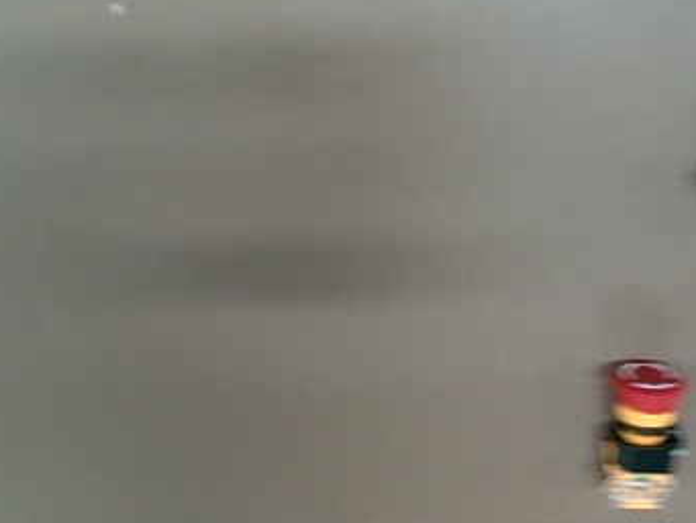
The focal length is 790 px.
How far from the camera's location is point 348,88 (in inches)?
15.61

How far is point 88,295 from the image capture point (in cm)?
44.7

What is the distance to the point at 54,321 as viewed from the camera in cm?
45.4

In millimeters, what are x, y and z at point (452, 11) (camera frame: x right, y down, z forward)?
(51, -121, 379)

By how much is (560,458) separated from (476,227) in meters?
0.146

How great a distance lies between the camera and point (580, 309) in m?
0.415

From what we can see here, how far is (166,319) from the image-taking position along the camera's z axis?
1.462 ft

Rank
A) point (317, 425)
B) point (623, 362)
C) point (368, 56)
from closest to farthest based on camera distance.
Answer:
point (368, 56) < point (623, 362) < point (317, 425)

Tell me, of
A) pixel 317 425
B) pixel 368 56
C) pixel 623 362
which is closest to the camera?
pixel 368 56

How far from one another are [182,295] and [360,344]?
9.9 cm

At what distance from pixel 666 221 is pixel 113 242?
29.1 centimetres

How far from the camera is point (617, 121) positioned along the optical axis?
38.4 cm

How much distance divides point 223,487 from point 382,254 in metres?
0.171

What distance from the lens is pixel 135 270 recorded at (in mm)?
439

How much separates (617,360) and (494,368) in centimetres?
6.8

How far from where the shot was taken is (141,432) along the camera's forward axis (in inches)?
18.45

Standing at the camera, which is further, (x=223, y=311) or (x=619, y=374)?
(x=223, y=311)

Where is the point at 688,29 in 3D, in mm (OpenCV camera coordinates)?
(166, -113, 366)

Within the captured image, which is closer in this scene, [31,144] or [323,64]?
[323,64]

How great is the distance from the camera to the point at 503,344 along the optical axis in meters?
0.427

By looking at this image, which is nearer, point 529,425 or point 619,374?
point 619,374

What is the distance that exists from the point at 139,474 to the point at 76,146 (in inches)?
7.55

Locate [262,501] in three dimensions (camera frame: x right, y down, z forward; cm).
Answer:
(-4.9, 14.1, 47.3)
